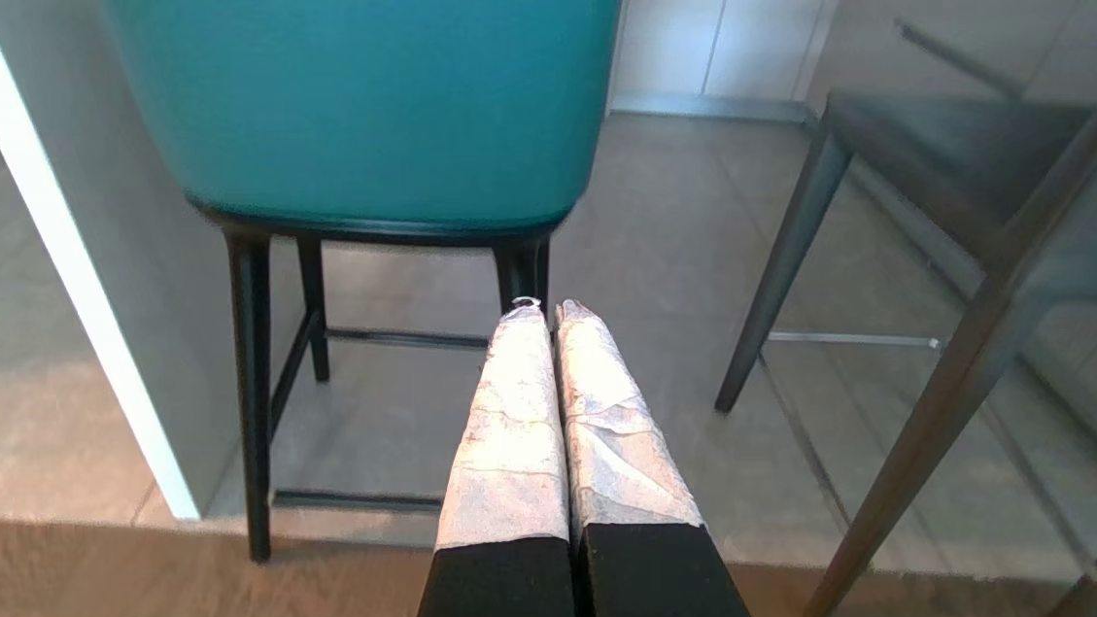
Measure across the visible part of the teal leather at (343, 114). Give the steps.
Physical size ≈ 35.2 cm
Opposite edges: (142, 114), (602, 114)
Apparent size = 602 − 142 = 460 px
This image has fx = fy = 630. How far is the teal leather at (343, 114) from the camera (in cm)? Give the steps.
Depth = focal length × physical size ÷ apparent size = 630 × 35.2 ÷ 460 = 48.2 cm
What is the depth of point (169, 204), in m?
0.78
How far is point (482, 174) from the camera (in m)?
0.49
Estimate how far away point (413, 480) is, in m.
1.01
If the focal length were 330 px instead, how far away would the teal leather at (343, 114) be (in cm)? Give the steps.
Depth = focal length × physical size ÷ apparent size = 330 × 35.2 ÷ 460 = 25.3 cm
